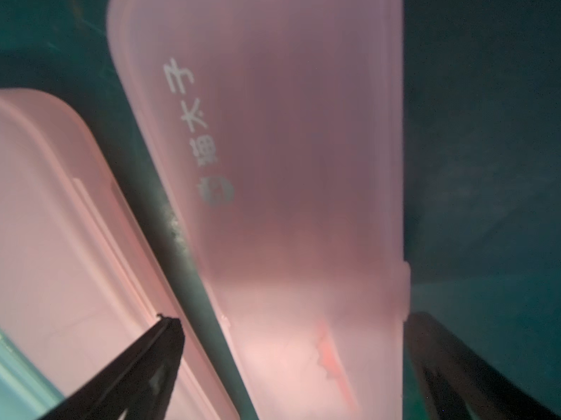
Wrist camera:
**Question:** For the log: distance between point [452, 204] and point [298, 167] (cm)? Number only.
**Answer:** 6.1

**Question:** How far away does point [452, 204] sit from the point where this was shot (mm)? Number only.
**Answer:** 89

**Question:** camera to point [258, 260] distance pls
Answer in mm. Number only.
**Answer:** 106

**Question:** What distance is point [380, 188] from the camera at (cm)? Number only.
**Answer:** 8.8

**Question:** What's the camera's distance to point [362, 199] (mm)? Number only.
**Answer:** 91

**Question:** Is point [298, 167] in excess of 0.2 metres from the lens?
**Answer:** nope

